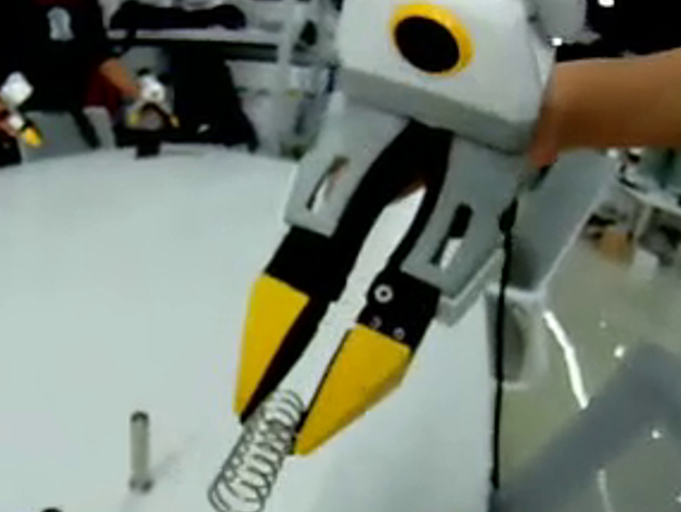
sensor-to-spring at pixel (256, 453) distance: 0.153 metres.
the point at (467, 159)–the point at (259, 132) distance: 2.429 metres.
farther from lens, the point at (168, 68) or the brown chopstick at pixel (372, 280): Brown chopstick not found.
deeper of the point at (658, 230) and the point at (1, 290): The point at (658, 230).
